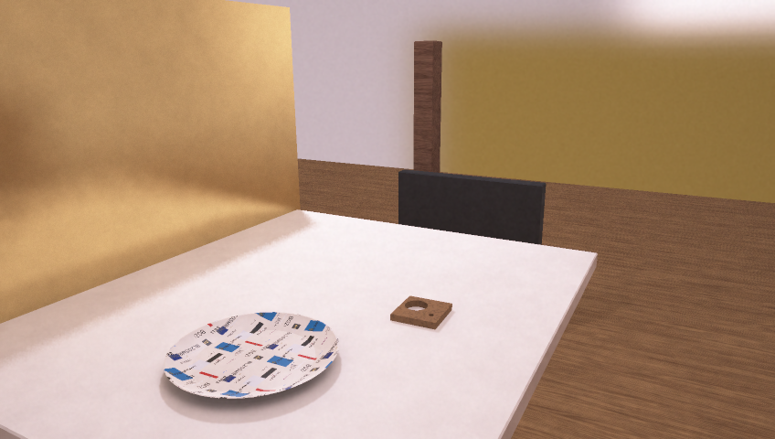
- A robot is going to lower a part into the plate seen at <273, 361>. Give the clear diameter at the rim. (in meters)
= 0.203
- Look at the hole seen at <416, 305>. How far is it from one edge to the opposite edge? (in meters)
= 0.034
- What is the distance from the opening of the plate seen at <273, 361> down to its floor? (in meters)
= 0.013
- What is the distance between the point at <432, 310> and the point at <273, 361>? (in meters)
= 0.239
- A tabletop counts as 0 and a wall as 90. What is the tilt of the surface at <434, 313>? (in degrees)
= 1
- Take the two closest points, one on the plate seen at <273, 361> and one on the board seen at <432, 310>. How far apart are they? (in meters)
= 0.096
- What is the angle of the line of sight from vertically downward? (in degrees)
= 74
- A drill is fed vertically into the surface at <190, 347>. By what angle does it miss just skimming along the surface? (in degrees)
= 67
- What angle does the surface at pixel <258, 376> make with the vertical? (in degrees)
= 90
